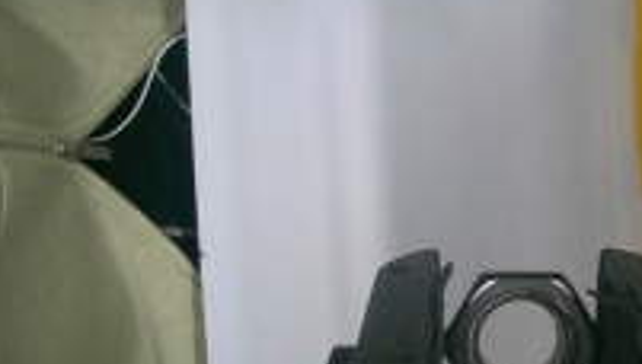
How much distance separates the camera from the spot at pixel (432, 68)? 40.0 centimetres
distance from the spot at pixel (145, 247) to the spot at pixel (301, 237)? 9.4 centimetres
distance from the spot at pixel (467, 260) to the spot at pixel (461, 212)? 2.8 centimetres
What is the depth value of the spot at pixel (71, 327)? 40.8 centimetres
